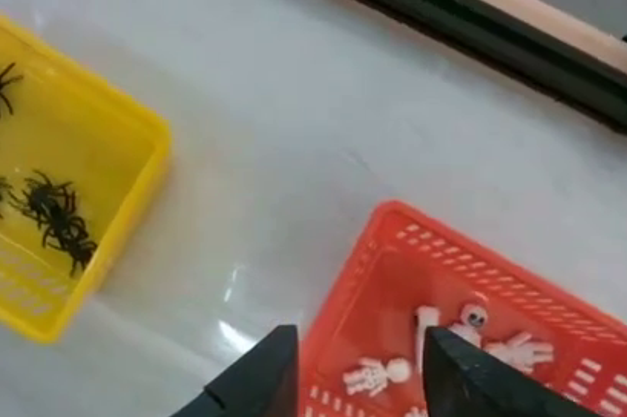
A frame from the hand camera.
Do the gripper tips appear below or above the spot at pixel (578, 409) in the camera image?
The gripper tips appear above the spot at pixel (578, 409) in the camera image.
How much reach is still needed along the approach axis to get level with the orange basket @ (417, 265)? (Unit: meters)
I'd say 0.156 metres.
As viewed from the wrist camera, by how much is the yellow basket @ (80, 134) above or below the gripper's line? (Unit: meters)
Around 0.032 metres up, I think.
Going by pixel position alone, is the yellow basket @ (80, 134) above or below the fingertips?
The yellow basket @ (80, 134) appears above the fingertips in the picture.
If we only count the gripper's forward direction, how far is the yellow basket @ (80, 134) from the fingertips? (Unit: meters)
Close to 0.176 metres.
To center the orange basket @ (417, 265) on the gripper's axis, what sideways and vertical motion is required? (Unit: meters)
It's 0.040 metres right and 0.036 metres down in the gripper's frame.
